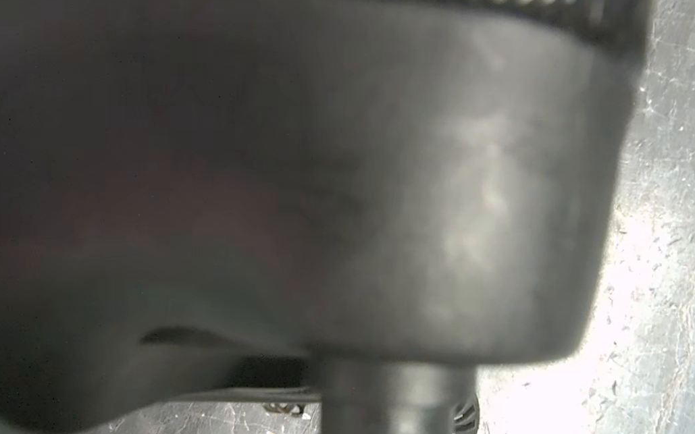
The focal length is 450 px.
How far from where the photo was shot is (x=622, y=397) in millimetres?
242

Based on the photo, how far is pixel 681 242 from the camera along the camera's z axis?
251mm

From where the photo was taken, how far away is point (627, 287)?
25.0 centimetres

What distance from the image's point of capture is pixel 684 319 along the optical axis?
24.5 centimetres

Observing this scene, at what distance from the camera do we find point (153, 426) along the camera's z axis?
25.3 centimetres
